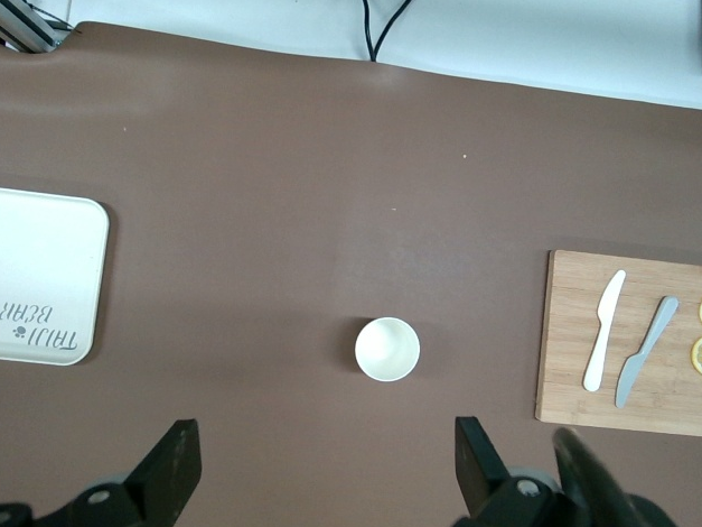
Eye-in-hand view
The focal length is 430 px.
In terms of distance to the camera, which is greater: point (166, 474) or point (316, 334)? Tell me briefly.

Point (316, 334), by depth.

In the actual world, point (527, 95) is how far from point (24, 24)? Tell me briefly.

It comes to 66.9 centimeters.

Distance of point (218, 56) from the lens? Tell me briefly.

I'd say 60.0 centimeters.

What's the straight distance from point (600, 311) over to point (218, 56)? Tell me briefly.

I'd say 63.5 centimeters.

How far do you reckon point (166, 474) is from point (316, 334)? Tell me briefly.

About 46.7 centimeters apart.

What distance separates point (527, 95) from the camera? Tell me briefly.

Estimated at 61.8 centimeters.

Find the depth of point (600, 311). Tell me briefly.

59.0 centimeters or so.

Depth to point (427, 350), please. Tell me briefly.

Close to 59.4 centimeters.

